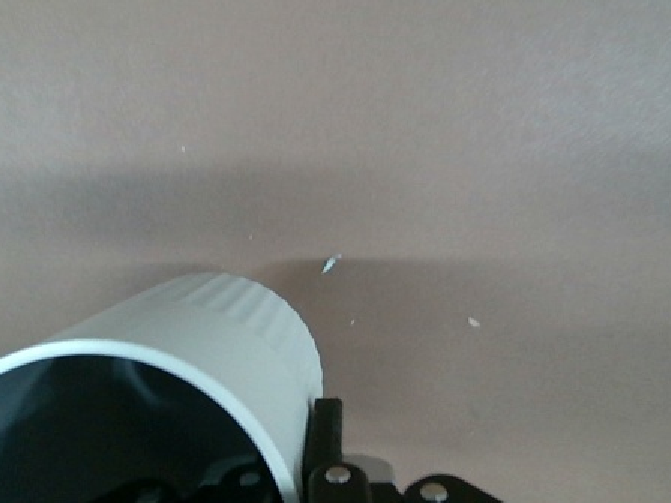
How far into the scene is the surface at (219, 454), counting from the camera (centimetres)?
20.3
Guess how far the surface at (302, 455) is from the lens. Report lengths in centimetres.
13.5
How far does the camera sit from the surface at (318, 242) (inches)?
8.9
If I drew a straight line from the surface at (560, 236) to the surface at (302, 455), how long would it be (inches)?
5.3
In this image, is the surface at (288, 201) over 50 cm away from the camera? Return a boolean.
False
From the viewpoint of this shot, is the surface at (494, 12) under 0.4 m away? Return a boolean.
True
